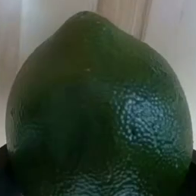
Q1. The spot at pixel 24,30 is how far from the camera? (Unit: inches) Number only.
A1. 4.1

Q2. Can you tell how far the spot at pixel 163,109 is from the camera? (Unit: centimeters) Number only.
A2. 7.2

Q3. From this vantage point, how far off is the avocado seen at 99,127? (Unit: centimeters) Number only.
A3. 6.7

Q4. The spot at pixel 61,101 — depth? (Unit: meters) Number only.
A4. 0.068

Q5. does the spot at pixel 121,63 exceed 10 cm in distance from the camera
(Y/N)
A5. N

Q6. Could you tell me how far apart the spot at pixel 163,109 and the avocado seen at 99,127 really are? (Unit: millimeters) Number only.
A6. 19

